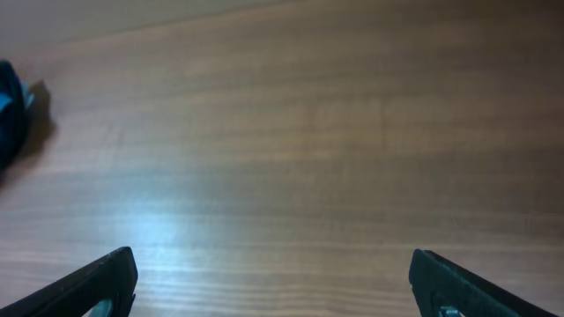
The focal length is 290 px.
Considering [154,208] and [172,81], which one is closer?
[154,208]

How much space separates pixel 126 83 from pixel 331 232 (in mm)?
507

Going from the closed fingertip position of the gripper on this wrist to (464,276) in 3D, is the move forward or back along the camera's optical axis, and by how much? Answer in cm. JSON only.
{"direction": "back", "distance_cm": 2.3}

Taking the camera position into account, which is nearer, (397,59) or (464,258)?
(464,258)

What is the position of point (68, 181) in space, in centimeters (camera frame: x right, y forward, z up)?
(-35.8, 48.1, -4.1)

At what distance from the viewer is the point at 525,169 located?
33.8 cm

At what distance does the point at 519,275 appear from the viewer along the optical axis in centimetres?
28.8

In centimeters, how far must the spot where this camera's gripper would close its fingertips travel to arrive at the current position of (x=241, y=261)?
27.9

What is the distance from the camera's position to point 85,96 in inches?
23.24

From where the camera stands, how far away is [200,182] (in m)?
0.42

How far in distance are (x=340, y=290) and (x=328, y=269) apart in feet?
0.08

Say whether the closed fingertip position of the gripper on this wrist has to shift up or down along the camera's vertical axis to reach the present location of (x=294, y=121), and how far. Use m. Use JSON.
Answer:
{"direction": "up", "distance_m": 0.091}

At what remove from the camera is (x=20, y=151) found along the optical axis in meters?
0.55

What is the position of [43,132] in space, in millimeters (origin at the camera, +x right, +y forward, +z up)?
(-466, 559, 50)

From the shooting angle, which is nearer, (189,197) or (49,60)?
(189,197)

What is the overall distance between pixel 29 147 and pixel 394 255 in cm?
66.6

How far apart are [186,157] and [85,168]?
0.620 ft

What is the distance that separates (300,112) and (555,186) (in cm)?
32.6

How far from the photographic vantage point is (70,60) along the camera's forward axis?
0.68 meters

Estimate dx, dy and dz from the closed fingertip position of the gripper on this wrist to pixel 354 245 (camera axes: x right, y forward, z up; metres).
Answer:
(0.089, 0.241, -0.068)

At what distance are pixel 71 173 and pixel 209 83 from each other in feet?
0.93

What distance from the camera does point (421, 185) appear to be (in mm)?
354

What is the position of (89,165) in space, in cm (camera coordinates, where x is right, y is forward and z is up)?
(-32.7, 48.8, -1.4)

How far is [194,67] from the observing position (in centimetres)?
56.2

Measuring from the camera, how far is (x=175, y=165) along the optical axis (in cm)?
45.0

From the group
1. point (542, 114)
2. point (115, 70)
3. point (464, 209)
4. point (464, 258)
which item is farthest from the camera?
point (115, 70)

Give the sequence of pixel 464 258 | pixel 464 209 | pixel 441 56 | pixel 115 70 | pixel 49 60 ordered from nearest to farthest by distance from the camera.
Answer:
pixel 464 258 → pixel 464 209 → pixel 441 56 → pixel 115 70 → pixel 49 60
